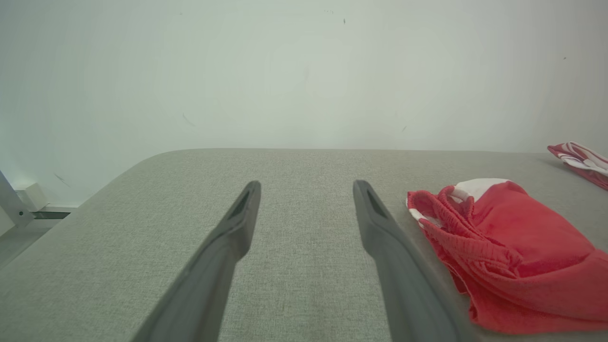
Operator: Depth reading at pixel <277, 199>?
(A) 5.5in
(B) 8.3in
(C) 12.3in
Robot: C
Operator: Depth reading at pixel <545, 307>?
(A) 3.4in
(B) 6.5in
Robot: B
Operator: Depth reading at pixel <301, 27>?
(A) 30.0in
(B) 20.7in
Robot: B
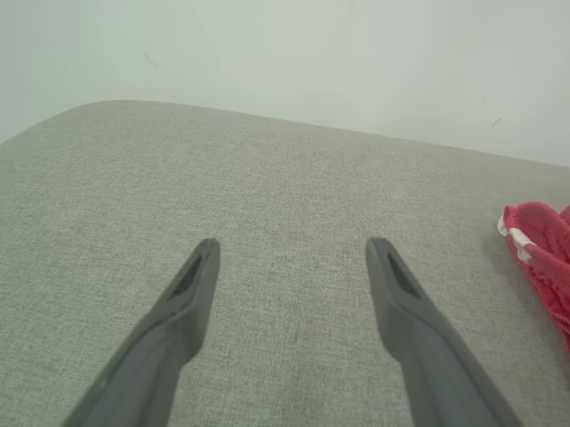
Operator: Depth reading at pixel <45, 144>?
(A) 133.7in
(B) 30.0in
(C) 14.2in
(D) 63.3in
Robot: C
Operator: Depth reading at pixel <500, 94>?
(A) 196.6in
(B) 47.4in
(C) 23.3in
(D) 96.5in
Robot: C
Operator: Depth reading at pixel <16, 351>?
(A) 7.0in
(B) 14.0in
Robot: A
